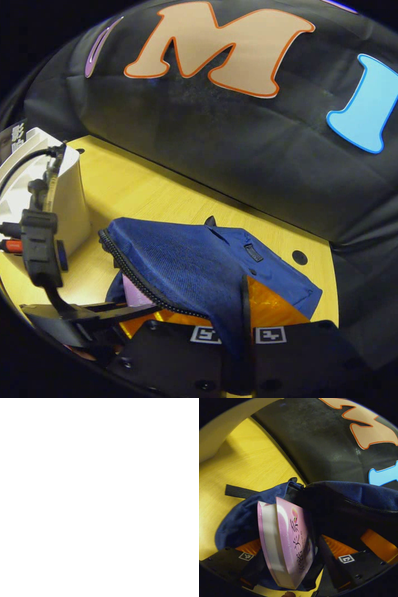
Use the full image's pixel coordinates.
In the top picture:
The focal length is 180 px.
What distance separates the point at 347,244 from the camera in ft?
1.332

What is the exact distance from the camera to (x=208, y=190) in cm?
54.9

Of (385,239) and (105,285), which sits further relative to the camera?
(385,239)

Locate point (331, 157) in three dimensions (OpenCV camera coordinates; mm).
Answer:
(283, -108, 299)

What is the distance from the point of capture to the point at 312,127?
282 millimetres

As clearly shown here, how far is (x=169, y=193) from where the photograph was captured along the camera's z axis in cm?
49.6

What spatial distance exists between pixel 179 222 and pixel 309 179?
329 mm

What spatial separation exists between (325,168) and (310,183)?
2.31 inches

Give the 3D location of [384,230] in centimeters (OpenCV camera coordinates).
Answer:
(55.2, 11.1, 31.0)

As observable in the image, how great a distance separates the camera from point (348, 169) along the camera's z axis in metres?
0.292

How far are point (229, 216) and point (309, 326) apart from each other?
420mm

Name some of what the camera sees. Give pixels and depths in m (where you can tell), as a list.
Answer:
- white bookshelf [63, 188]
- yellow wooden table [151, 193]: 0.476 m

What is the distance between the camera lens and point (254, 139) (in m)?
0.359

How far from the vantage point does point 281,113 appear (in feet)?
0.971

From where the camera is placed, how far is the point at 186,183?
1.821 feet

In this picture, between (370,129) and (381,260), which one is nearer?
(370,129)

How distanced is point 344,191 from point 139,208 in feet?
1.664
